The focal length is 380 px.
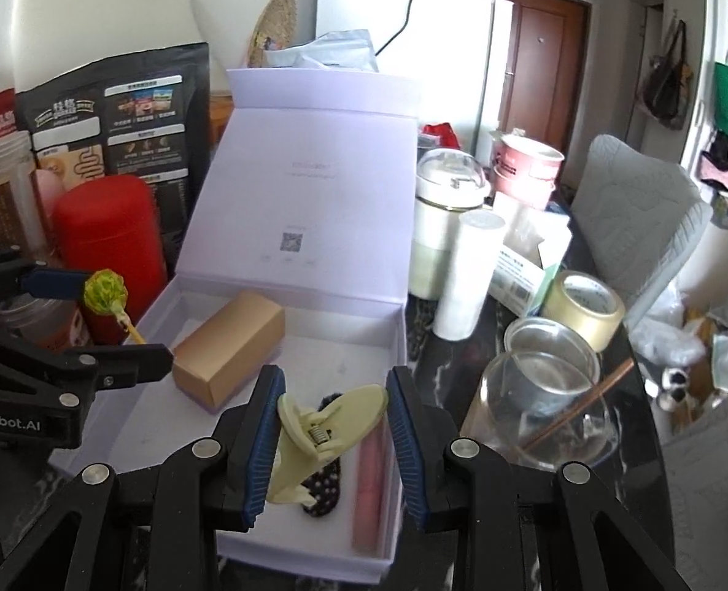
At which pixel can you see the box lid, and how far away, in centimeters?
[307, 188], 36.3 centimeters

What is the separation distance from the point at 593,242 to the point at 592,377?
1.557ft

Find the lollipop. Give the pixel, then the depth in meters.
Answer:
[104,289], 0.172 meters

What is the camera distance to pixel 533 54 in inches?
110.84

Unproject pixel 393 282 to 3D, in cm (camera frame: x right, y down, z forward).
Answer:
(2.7, -1.1, 33.7)

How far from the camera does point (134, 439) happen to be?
0.806ft

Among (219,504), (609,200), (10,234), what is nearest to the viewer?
(219,504)

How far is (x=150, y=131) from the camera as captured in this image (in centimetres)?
31.8

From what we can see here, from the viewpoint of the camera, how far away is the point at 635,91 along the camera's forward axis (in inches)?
78.45

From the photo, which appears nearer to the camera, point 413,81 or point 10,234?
point 10,234

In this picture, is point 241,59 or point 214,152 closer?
point 214,152

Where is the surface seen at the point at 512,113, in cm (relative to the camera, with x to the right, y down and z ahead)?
(148.9, -175.6, 320.3)

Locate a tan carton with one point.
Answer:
(230, 344)

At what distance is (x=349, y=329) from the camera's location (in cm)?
35.4

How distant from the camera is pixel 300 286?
333 millimetres

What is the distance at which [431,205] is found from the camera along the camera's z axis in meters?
0.37

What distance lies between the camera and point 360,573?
0.18 meters

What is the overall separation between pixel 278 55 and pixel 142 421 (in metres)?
0.57

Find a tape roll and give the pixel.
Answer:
[586, 304]

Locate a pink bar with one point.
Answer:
(375, 482)

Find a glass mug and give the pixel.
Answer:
(539,409)

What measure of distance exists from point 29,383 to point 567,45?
406.6 cm

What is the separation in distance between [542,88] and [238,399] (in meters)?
3.87
